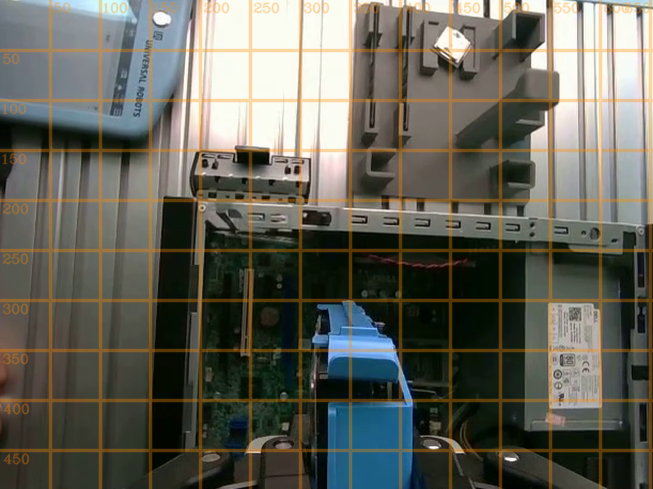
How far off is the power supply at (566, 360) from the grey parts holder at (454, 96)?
Somewhere around 12.1 inches.

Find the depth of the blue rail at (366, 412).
4.3 inches from the camera.

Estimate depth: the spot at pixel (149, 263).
I'd say 17.2 inches.

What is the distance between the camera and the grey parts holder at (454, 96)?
18.9 inches, roughly.

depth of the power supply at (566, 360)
Approximately 12.2 inches.

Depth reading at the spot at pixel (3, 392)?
Its depth is about 16.2 inches.

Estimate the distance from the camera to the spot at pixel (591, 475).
That's 12.2 inches.

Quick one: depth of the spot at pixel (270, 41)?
18.5 inches or so.

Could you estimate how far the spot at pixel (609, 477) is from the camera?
I'd say 12.1 inches.

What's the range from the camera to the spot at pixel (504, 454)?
It's roughly 4.1 inches from the lens.

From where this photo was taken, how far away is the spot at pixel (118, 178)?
17.3 inches or so.

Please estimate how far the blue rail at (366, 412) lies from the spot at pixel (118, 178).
roughly 16.4 inches

